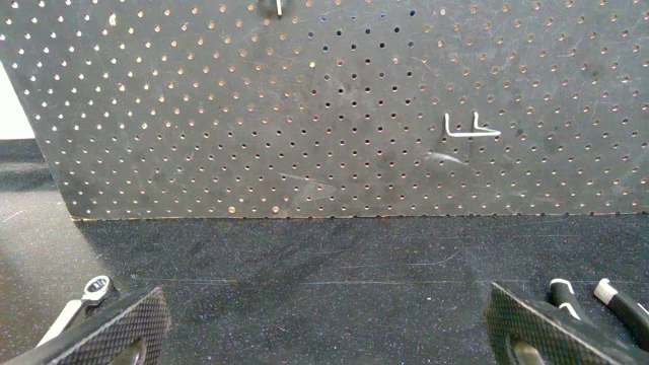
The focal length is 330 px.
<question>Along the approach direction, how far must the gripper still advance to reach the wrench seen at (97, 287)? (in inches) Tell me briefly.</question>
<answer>5.8 inches along the approach axis.</answer>
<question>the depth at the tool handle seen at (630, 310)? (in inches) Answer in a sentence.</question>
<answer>That's 9.5 inches.</answer>
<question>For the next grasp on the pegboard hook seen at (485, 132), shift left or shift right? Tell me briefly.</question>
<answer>Looks like right.</answer>
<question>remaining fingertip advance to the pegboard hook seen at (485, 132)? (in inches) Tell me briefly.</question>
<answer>10.0 inches along the approach axis.</answer>
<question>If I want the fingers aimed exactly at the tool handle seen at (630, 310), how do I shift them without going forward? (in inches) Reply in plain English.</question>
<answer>Needs 8.8 inches to the right and 4.6 inches down to point at the tool handle seen at (630, 310).</answer>
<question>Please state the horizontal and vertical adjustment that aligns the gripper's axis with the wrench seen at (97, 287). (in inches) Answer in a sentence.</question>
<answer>In the tool frame, pointing the fingers straight at the wrench seen at (97, 287) calls for a shift of 8.6 inches to the left and 6.0 inches down.</answer>
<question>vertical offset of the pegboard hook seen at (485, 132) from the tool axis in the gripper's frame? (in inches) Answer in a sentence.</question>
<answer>The up/down move of the end effector in its own frame that lines it up with the pegboard hook seen at (485, 132) is 1.0 inches down.</answer>
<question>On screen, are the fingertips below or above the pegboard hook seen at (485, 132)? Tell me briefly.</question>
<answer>In the photo, the fingertips are below the pegboard hook seen at (485, 132).</answer>
